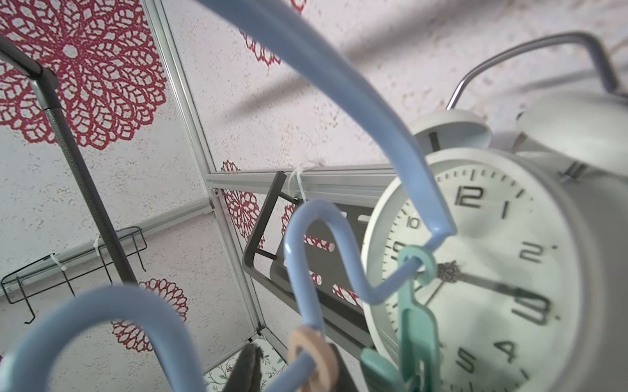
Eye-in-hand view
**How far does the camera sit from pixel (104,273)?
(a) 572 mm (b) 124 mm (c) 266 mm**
a

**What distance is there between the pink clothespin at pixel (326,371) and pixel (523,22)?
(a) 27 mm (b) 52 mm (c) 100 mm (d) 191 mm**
d

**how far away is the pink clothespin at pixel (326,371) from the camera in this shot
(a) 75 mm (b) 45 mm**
a

